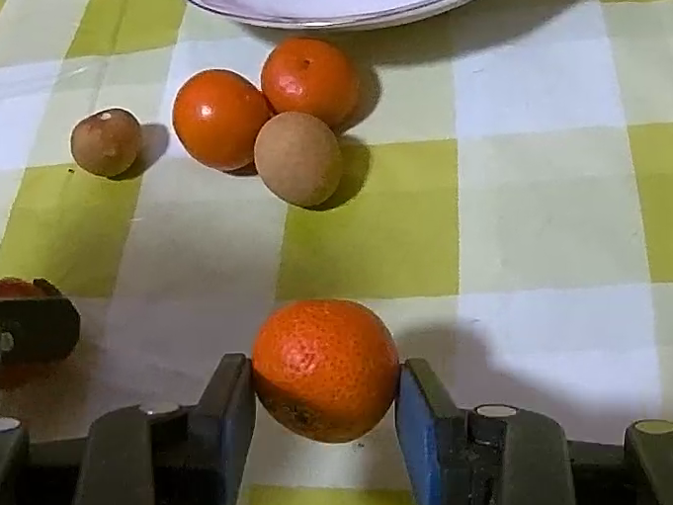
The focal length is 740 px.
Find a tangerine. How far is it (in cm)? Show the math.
Location: (311, 77)
Edge pixels: (264, 65), (360, 95)
Apparent size = √((360 - 264)² + (95 - 65)²) = 101 px
True size ≈ 3.3 cm
Distance = focal length × true size / apparent size = 740 × 3.3 / 101 = 24.2 cm
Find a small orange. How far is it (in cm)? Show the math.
Location: (327, 367)
Edge pixels: (325, 300), (325, 441)
Apparent size = 441 - 300 = 141 px
True size ≈ 2.7 cm
Distance = focal length × true size / apparent size = 740 × 2.7 / 141 = 14.2 cm
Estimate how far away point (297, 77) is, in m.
0.236
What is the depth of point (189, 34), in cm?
29.3
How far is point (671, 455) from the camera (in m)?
0.078
